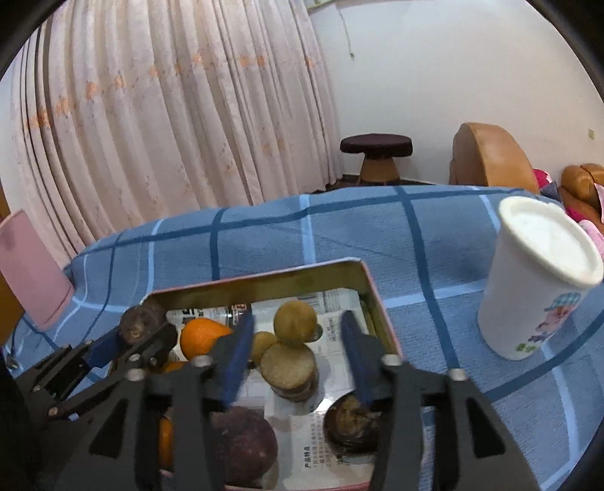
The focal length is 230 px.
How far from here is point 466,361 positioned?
0.122 m

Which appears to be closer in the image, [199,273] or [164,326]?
[164,326]

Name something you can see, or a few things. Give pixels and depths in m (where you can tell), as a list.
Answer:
- tan-green round fruit (296, 325): 0.108 m
- tin (265, 283): 0.186 m
- purple fruit (241, 445): 0.079 m
- white lidded cup (536, 278)
- dark fruit (351, 419): 0.093 m
- cut slice (288, 368): 0.124 m

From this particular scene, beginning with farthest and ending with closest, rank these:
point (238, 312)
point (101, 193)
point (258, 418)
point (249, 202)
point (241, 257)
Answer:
point (249, 202)
point (101, 193)
point (241, 257)
point (238, 312)
point (258, 418)

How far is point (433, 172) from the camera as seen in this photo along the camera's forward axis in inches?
74.34

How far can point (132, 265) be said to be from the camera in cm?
27.3

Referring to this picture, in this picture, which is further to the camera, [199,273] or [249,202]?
[249,202]

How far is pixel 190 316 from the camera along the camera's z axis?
0.662 feet

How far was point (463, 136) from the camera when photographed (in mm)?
926

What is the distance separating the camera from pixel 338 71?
170.3cm

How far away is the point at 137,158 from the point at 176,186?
27.6 centimetres

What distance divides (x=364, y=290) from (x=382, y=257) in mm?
42

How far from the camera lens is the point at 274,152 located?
5.036 ft

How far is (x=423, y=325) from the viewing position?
0.520 feet

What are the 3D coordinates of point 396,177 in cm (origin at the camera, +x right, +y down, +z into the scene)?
(86.8, -69.7, 176.5)

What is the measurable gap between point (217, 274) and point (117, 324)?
0.522 ft

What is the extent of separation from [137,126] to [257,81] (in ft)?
2.860

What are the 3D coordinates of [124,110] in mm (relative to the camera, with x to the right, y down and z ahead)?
(-795, -690, 685)
